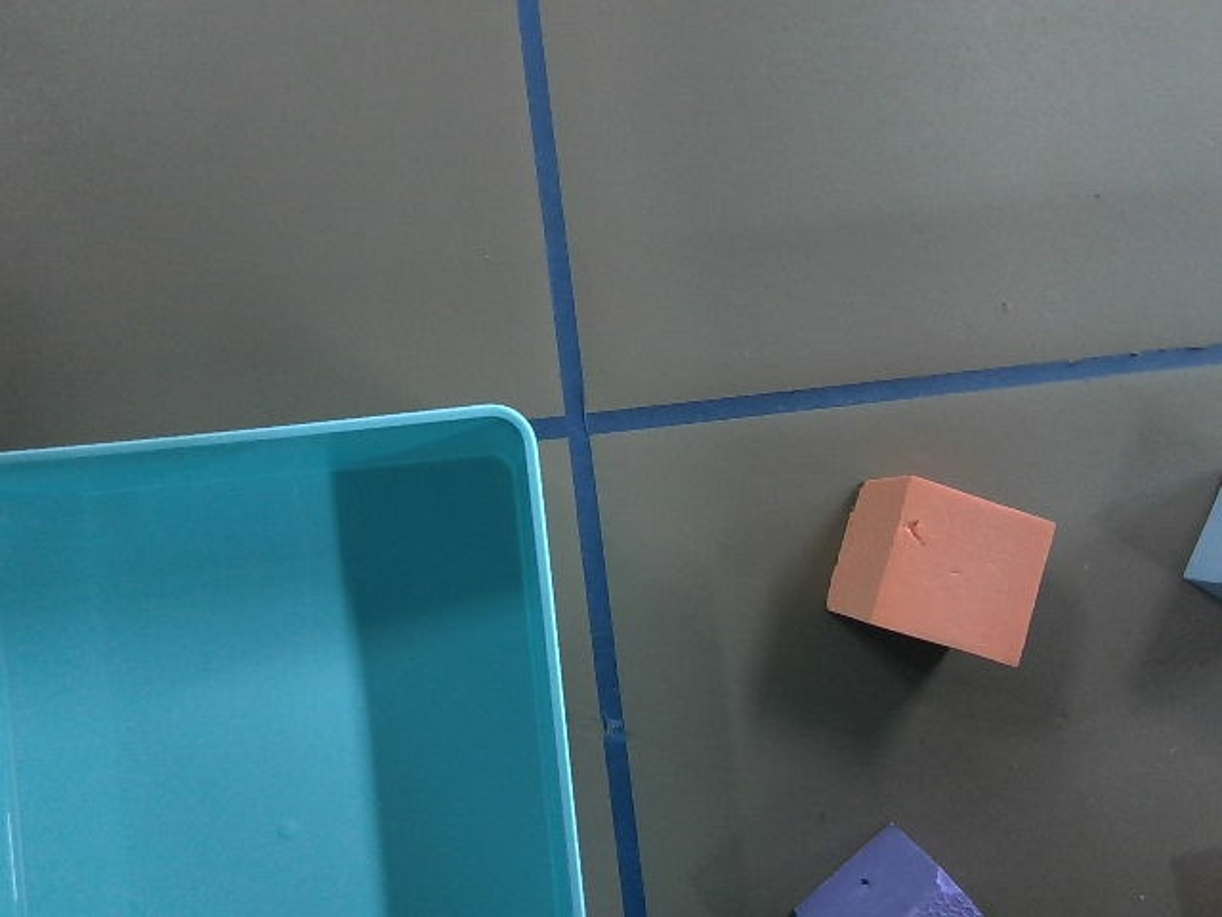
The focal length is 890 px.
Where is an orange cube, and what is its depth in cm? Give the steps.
Pixel: (940, 564)
Edges: (846, 536), (1035, 591)
Size in the image = sqrt((1035 - 846)**2 + (591 - 536)**2) = 197 px
Real size ~ 7.8 cm
Distance from the camera = focal length * real size / size in the image = 890 * 7.8 / 197 = 35.2 cm
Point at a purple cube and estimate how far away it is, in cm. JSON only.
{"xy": [888, 879], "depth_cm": 37.2}
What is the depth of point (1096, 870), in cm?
41.0
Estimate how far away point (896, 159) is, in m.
0.416
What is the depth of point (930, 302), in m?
0.415
